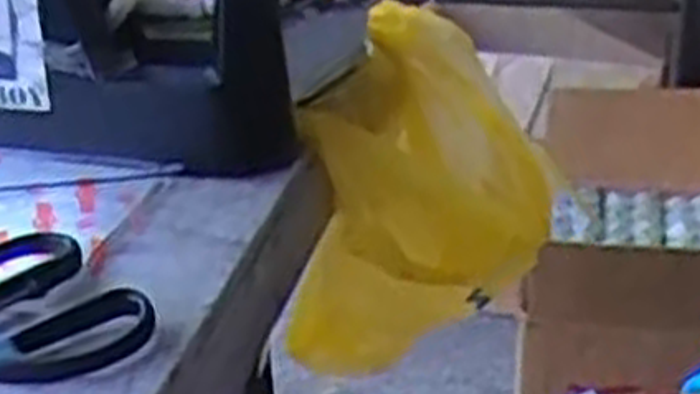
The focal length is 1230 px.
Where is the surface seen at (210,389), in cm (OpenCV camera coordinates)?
(-5.1, 7.1, 44.6)

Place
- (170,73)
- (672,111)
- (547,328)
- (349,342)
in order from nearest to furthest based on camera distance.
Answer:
(170,73) < (349,342) < (547,328) < (672,111)

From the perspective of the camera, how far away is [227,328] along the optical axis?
18.40 inches

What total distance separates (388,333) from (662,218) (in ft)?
3.426

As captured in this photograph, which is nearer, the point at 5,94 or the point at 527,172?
the point at 5,94

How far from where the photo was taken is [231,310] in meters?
0.477

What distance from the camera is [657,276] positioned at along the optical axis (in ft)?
4.399

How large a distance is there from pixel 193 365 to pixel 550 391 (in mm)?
1069

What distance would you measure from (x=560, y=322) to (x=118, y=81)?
0.910 meters

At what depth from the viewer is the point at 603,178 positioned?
1.662m

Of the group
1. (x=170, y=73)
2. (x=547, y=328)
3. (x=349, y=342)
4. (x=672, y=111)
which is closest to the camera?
(x=170, y=73)

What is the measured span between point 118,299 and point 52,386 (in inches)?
1.85

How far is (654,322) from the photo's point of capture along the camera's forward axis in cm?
137.8

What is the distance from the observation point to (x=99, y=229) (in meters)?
0.503

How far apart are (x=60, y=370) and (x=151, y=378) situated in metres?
0.031

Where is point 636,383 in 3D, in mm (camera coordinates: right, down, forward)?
(332, 217, 1432)

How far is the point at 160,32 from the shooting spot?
0.590 m

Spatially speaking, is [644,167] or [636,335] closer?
[636,335]

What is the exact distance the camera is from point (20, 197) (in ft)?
1.774

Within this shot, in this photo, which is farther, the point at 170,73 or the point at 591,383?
the point at 591,383

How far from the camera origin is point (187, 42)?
59.0cm

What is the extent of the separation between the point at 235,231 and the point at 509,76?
1.457 metres

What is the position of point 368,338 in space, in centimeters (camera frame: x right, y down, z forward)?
(1.1, 7.9, 68.1)
